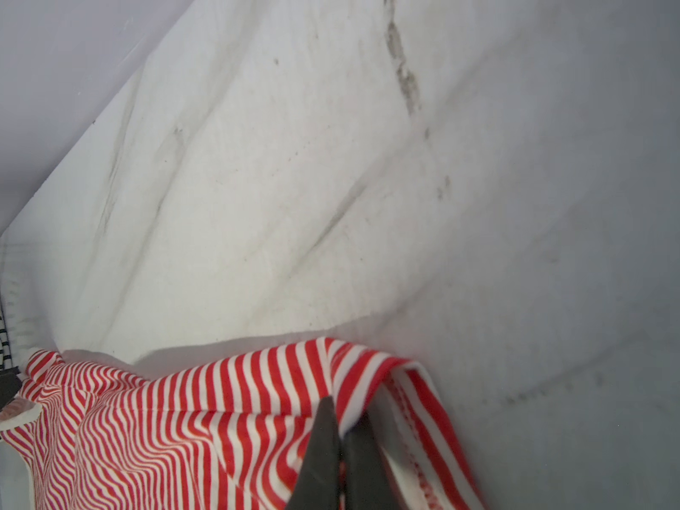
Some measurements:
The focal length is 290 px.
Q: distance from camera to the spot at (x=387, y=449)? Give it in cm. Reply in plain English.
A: Estimated at 9.1 cm.
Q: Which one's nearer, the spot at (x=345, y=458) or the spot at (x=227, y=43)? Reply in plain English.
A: The spot at (x=345, y=458) is nearer.
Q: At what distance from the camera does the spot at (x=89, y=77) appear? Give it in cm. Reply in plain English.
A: Estimated at 20.2 cm.
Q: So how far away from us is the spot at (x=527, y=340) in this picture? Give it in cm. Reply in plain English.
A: The depth is 7.2 cm.
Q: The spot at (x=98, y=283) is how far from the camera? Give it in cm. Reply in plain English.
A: 21.7 cm, roughly.
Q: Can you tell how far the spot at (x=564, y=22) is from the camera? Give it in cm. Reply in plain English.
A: Depth: 6.3 cm.
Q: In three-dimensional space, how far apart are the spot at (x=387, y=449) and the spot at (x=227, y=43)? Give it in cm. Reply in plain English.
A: They're about 16.0 cm apart.
